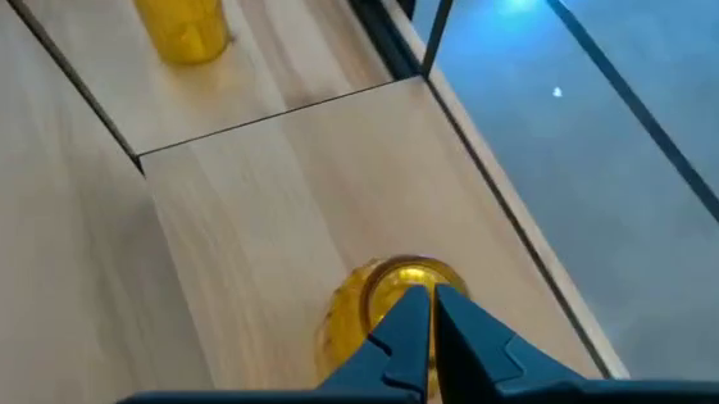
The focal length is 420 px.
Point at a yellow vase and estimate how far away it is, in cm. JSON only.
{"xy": [185, 23], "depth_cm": 30.7}
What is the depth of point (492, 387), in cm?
5.9
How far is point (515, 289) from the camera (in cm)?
25.7
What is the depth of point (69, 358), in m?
0.243
